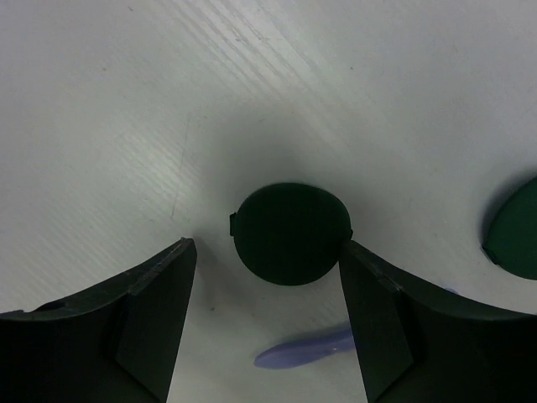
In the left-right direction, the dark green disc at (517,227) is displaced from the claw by 0.110 m right.
